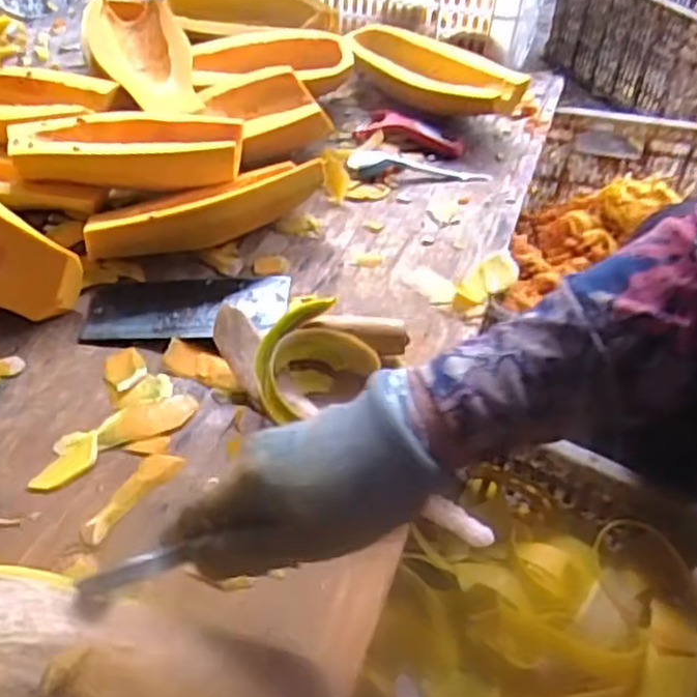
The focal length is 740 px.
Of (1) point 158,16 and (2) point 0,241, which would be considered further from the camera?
(1) point 158,16

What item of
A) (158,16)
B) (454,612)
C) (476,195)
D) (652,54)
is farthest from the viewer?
(652,54)

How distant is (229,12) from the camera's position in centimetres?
99.9

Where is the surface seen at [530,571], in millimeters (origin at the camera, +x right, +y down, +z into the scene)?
(150, 182, 648)

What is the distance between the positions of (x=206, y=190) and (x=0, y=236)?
20.4cm

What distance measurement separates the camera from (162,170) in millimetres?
676

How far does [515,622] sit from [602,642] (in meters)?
0.064

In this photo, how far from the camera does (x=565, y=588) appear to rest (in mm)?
626

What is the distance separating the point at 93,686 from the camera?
31.0cm

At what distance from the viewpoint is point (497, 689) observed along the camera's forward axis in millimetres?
612

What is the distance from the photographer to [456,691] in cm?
61.7

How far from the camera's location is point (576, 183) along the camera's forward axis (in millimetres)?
1218

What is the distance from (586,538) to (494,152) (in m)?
0.434

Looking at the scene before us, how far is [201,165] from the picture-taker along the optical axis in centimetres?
68.6

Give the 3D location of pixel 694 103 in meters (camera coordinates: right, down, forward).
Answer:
(0.758, -0.542, 1.621)

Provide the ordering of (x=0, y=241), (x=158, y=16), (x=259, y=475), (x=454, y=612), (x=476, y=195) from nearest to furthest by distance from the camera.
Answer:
(x=259, y=475)
(x=0, y=241)
(x=454, y=612)
(x=476, y=195)
(x=158, y=16)

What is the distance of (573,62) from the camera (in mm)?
1871

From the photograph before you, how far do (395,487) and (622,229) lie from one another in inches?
32.87

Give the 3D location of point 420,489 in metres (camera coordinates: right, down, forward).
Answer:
(0.033, 0.065, 0.360)

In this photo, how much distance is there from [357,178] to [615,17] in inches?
49.52

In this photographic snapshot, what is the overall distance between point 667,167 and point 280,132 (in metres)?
0.710

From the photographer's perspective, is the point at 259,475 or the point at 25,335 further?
the point at 25,335

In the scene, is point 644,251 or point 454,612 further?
point 454,612
